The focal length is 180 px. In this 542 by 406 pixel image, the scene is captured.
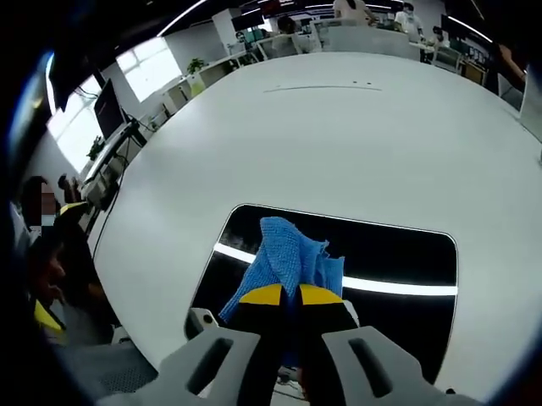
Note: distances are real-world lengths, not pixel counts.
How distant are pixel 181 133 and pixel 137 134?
47.2 cm

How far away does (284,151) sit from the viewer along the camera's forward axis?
0.23 m

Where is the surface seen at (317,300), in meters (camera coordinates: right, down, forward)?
(0.019, 0.049, 0.081)

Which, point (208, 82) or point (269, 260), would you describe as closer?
point (269, 260)

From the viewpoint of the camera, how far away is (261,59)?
282.2cm

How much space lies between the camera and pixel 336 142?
22.0 cm

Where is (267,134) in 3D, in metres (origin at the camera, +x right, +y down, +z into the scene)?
(-0.020, -0.117, 0.274)

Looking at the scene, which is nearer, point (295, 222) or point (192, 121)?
point (295, 222)

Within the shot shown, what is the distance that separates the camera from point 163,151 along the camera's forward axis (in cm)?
38.9

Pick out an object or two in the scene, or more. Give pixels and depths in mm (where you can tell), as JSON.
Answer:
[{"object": "bunched cleaning cloth", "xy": [283, 255], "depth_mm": 111}, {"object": "mirror", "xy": [398, 255]}]

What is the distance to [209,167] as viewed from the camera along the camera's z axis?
26.4 cm

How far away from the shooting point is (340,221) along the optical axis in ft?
0.50

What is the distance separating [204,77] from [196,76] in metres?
0.17

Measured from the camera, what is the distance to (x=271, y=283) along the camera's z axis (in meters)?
0.11

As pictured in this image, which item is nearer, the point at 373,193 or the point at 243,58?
the point at 373,193

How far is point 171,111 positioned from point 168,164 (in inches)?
181.95

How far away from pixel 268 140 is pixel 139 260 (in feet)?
0.90

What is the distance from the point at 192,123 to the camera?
1.414 feet
